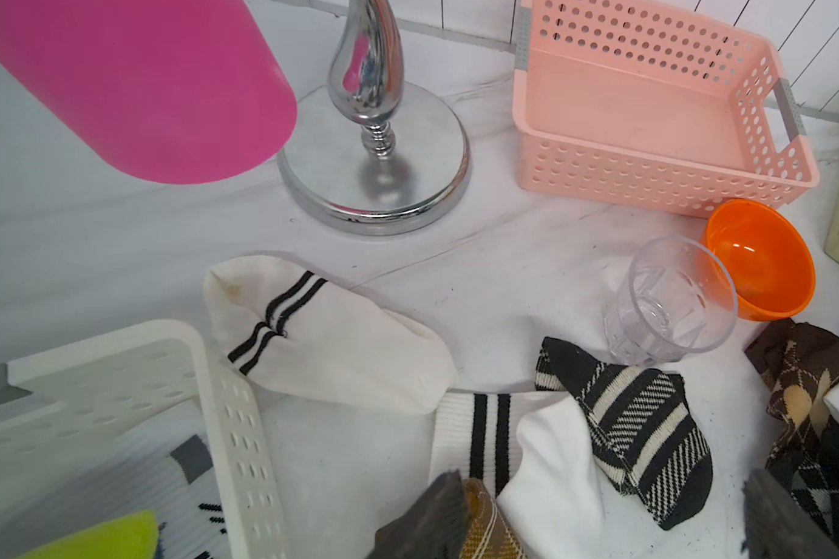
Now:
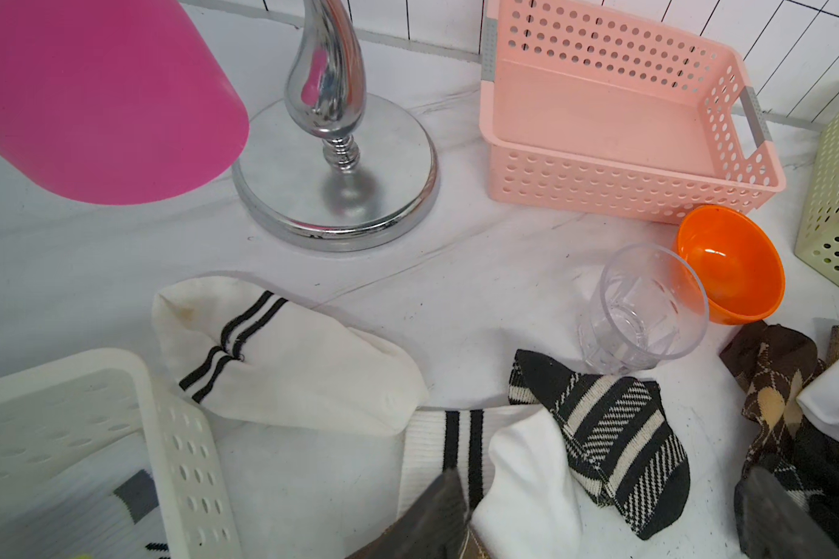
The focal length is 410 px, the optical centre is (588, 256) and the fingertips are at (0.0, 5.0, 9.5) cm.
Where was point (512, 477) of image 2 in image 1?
[539, 461]
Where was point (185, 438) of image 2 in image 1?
[234, 407]
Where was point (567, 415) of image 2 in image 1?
[593, 403]
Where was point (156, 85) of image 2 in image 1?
[217, 70]
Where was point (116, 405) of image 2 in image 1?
[174, 373]
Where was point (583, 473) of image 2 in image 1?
[607, 461]
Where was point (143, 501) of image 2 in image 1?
[196, 464]
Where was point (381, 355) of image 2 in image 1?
[414, 337]
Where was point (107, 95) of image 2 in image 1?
[173, 79]
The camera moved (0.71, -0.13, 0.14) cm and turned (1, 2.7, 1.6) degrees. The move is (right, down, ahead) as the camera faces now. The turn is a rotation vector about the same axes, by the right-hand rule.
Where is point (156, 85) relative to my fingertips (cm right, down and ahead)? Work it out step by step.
Same point in image 1: (217, 70)
Lens distortion: small
With the camera's turn undone = (217, 70) rotated by (-1, -2.7, -1.6) degrees = (178, 81)
Disparity in x = 178 - 156 = 22 px
Pixels from centre = 178 - 588 = -410 px
Depth = (focal length * move right - pixels from centre * move ahead) / disparity = (410 * 0.71 - (-410) * 0.14) / 22 = (291.1 - (-57.4)) / 22 = 348.5 / 22 = 15.8 cm
Right of the camera: about -16.7 cm
Down from the camera: about -6.2 cm
From the fingertips = (right, down, depth) - fingertips = (-16.7, -6.2, 15.8) - (0.0, 5.0, 9.5) = (-16.7, -11.2, 6.3) cm
Between the fingers? no
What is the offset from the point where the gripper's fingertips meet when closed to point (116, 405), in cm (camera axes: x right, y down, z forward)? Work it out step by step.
Same point in image 1: (174, 373)
Lens distortion: small
With the camera's turn undone = (174, 373) rotated by (-1, -2.7, -1.6) degrees = (134, 399)
Disparity in x = 134 - 116 = 18 px
Pixels from centre = 134 - 588 = -454 px
Depth = (focal length * move right - pixels from centre * move ahead) / disparity = (410 * 0.71 - (-454) * 0.14) / 18 = (291.1 - (-63.56)) / 18 = 354.66 / 18 = 19.7 cm
Right of the camera: about -22.8 cm
Down from the camera: about 6.7 cm
From the fingertips = (right, down, depth) - fingertips = (-22.8, 6.7, 19.7) - (0.0, 5.0, 9.5) = (-22.8, 1.7, 10.2) cm
Between the fingers? no
